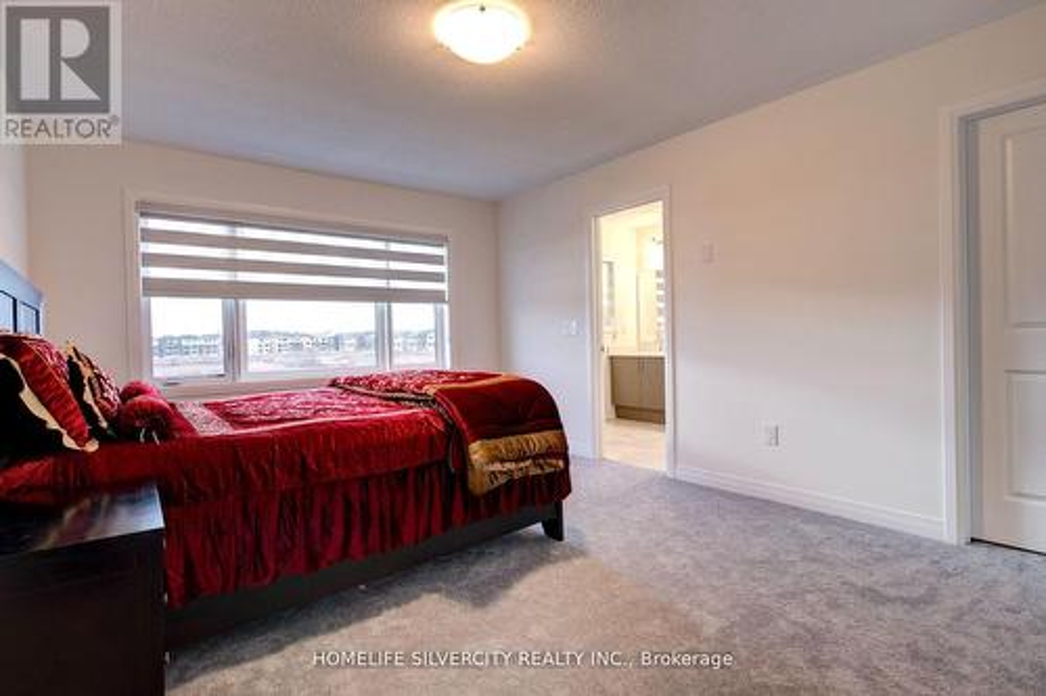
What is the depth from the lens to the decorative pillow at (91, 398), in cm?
157.0
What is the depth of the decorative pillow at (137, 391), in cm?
219.0
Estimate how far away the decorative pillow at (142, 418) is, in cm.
160.6
